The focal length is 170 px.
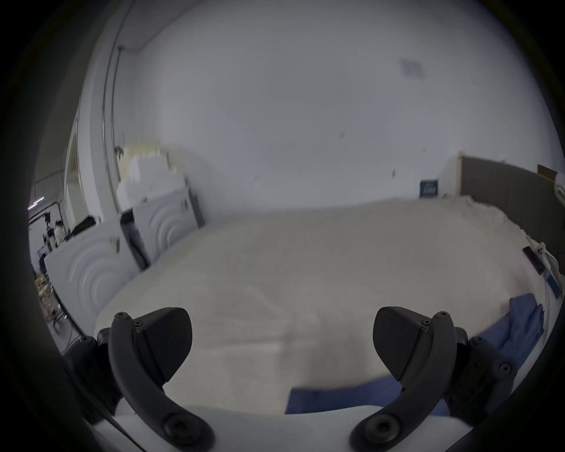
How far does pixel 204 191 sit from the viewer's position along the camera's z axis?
135.9cm

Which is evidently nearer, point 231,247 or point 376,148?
point 231,247

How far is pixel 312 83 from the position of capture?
0.836 metres

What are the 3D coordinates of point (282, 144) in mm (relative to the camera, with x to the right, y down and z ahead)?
(-6, -569, 1064)

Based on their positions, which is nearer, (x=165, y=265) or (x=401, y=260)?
(x=401, y=260)

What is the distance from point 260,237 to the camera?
850 millimetres

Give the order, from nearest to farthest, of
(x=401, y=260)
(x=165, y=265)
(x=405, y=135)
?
(x=401, y=260)
(x=165, y=265)
(x=405, y=135)

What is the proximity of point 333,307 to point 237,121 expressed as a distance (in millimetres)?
1292

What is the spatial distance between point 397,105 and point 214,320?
1.484 m

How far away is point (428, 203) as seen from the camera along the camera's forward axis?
79.5 centimetres

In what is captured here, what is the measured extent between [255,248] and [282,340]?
47.5 centimetres

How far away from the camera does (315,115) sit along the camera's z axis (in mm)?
934

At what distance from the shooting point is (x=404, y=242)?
0.526 meters

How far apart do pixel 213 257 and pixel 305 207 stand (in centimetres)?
73.7

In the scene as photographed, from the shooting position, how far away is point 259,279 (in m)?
0.527

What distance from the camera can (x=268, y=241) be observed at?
2.560ft

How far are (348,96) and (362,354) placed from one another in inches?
50.35

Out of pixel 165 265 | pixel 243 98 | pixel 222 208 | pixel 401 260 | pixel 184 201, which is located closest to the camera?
pixel 401 260

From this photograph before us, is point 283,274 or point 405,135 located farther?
point 405,135

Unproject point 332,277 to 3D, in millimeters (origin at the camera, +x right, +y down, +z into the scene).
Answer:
(145, 152, 465)

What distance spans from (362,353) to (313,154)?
109.0 cm

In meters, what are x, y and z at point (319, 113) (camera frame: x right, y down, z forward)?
(0.239, -0.748, 0.920)

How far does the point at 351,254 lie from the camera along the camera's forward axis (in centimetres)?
54.6
